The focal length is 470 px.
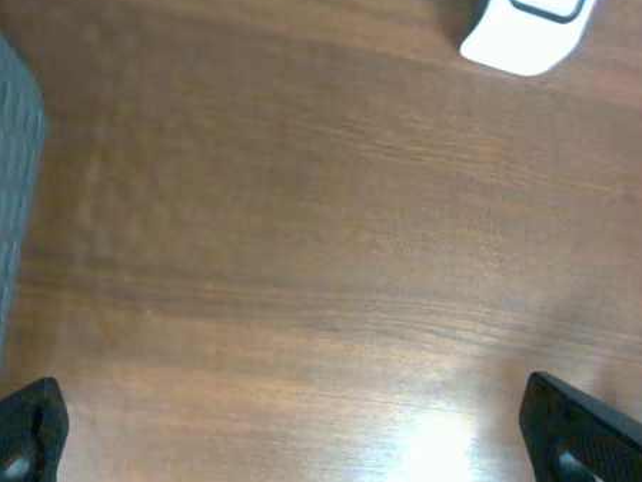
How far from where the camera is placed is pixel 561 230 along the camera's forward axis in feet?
1.614

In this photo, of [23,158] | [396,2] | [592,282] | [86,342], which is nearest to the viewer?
[23,158]

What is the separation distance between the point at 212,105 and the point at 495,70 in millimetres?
288

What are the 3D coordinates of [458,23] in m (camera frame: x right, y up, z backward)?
(0.138, 0.220, -0.473)

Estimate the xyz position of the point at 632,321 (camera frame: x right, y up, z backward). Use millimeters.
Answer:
(330, -85, -506)

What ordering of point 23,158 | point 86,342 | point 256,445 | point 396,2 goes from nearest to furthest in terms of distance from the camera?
1. point 23,158
2. point 86,342
3. point 256,445
4. point 396,2

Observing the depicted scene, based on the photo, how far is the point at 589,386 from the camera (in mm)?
496

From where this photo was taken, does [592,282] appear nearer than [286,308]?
No

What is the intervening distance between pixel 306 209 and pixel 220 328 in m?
0.137

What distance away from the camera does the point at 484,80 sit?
477 mm

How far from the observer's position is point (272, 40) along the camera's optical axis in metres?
0.439

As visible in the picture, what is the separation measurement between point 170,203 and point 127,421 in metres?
0.201

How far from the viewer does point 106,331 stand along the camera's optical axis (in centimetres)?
40.9

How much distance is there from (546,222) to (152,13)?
0.439 meters

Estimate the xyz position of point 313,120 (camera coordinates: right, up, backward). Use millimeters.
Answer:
(-8, 115, -445)

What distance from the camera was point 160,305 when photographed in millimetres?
418

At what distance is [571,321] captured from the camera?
0.493 m

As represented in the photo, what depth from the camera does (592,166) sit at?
0.499 m

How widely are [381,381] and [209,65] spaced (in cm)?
34.3

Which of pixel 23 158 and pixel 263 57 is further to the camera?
pixel 263 57

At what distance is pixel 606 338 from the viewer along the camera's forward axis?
50.0 cm

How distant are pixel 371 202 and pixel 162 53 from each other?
0.240 metres
